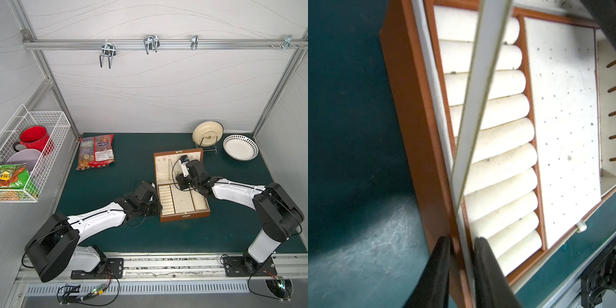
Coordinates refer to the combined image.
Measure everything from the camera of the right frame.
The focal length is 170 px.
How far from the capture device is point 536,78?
0.119m

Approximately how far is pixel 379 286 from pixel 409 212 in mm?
50

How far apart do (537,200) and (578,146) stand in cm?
6.6

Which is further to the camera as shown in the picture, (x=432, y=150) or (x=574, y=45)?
(x=574, y=45)

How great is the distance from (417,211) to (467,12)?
0.126 metres

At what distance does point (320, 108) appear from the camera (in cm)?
10.1

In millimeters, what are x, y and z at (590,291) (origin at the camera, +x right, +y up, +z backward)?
(226, -227, -306)

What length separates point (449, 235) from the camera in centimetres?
8.6

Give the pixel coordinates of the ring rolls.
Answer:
(507, 130)

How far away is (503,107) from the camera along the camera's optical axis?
108 mm

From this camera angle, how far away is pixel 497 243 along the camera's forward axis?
0.110 meters

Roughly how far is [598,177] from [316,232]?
0.236m

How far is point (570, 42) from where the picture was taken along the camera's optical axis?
13.7 centimetres

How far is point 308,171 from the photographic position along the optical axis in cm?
10.0

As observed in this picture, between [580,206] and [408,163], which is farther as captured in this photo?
[580,206]

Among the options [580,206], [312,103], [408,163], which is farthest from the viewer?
[580,206]

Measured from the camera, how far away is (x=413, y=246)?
5.35 inches

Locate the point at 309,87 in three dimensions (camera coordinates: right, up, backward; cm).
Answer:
(-8.6, 3.5, -9.7)
